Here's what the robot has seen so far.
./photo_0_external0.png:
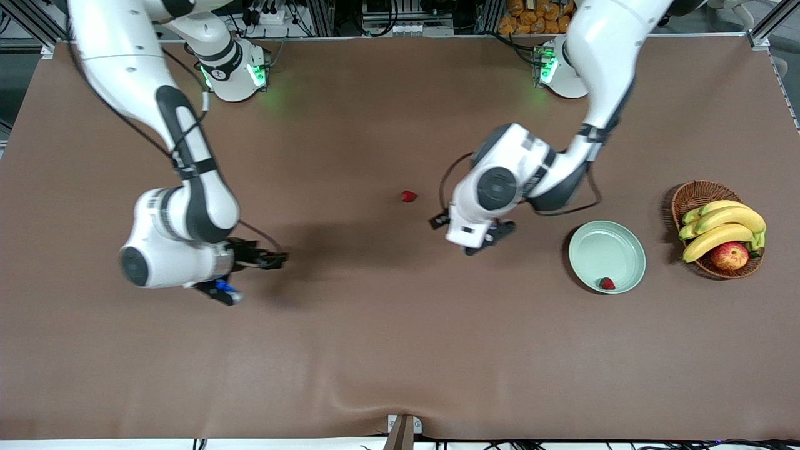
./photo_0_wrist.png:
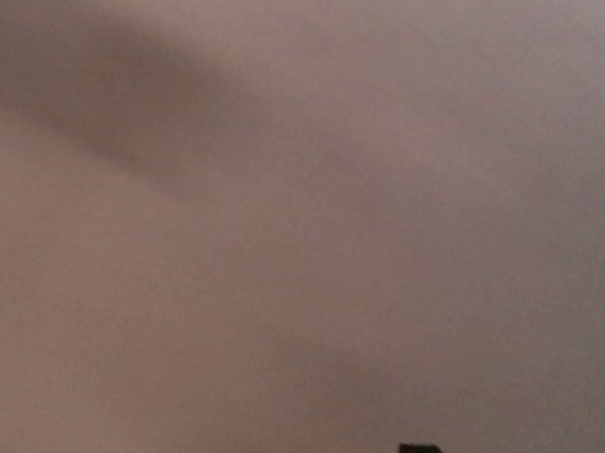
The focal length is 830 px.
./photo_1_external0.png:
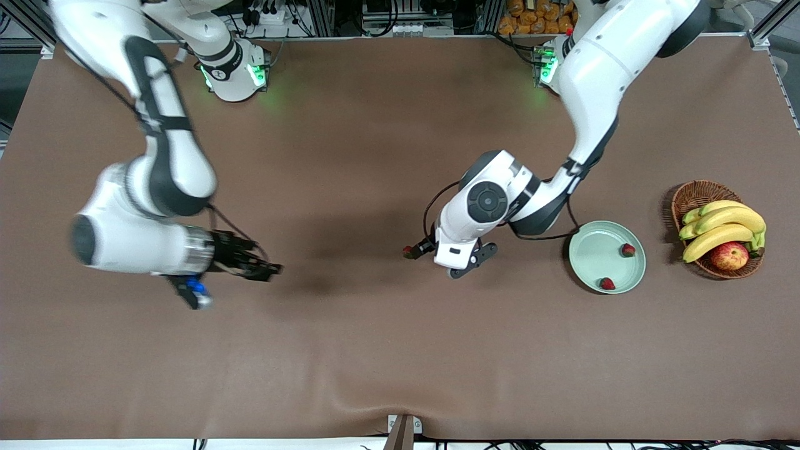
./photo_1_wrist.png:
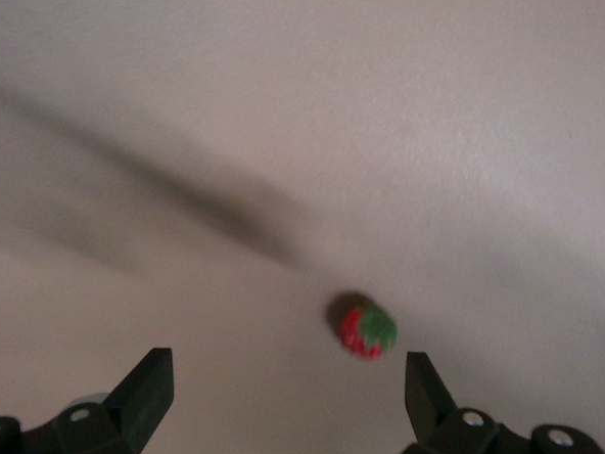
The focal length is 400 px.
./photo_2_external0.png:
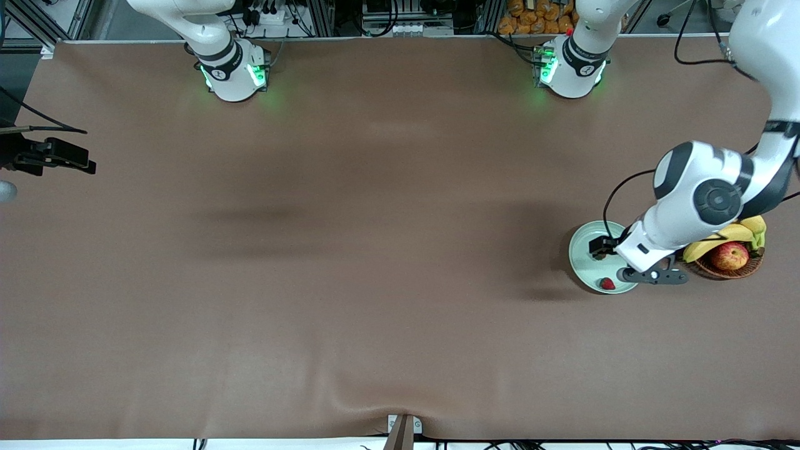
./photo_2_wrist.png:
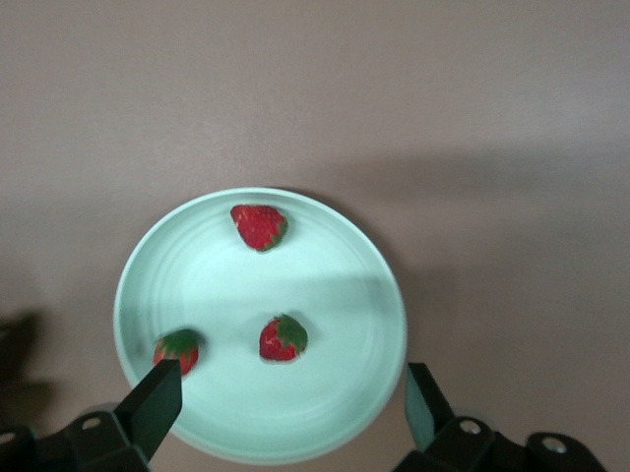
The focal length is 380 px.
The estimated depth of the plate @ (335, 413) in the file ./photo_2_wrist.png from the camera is 28 centimetres.
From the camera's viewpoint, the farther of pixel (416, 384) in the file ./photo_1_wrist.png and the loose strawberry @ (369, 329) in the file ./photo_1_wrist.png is the loose strawberry @ (369, 329) in the file ./photo_1_wrist.png.
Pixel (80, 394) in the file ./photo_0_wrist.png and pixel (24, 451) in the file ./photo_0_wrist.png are 4 centimetres apart.
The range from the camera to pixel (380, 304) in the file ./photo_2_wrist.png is 27 centimetres.
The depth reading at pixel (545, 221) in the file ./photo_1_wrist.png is 23 centimetres.
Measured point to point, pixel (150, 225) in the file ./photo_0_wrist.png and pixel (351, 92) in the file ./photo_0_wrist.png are 8 centimetres apart.
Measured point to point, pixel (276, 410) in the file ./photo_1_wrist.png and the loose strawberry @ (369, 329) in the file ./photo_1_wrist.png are 10 centimetres apart.
